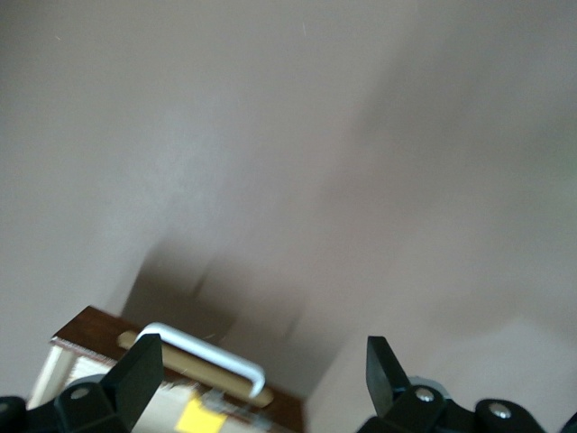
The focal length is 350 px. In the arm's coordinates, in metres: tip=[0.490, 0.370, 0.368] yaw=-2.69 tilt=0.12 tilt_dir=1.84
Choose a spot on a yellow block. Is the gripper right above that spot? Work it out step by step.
Yellow block: at (196, 419)
Going straight down, the gripper lands at: (286, 198)
Offset right in the image: about -0.110 m
Offset up in the image: about -0.247 m
Image right, in the arm's axes = (cos(yaw), sin(yaw)) = (cos(-2.69), sin(-2.69)) = (-0.900, -0.436)
Image up, in the arm's axes = (-sin(yaw), cos(yaw)) = (0.436, -0.900)
Move = offset right * image right + offset up * image up = -0.110 * (-0.900, -0.436) + (-0.247) * (0.436, -0.900) = (-0.009, 0.270) m
Goal = tip + move = (0.490, 0.370) + (-0.009, 0.270) = (0.481, 0.640) m
Distance to move = sqrt((-0.009)^2 + 0.270^2) = 0.270 m
Lined up (within 0.02 m)? 0.270 >= 0.02, so no
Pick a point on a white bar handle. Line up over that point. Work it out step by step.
White bar handle: at (175, 337)
Going straight down, the gripper lands at: (286, 198)
Offset right in the image: about -0.134 m
Offset up in the image: about -0.145 m
Image right, in the arm's axes = (cos(yaw), sin(yaw)) = (cos(-2.69), sin(-2.69)) = (-0.900, -0.436)
Image up, in the arm's axes = (-sin(yaw), cos(yaw)) = (0.436, -0.900)
Move = offset right * image right + offset up * image up = -0.134 * (-0.900, -0.436) + (-0.145) * (0.436, -0.900) = (0.057, 0.189) m
Goal = tip + move = (0.490, 0.370) + (0.057, 0.189) = (0.547, 0.559) m
Distance to move = sqrt(0.057^2 + 0.189^2) = 0.197 m
Lined up already (within 0.02 m)? 0.197 >= 0.02, so no
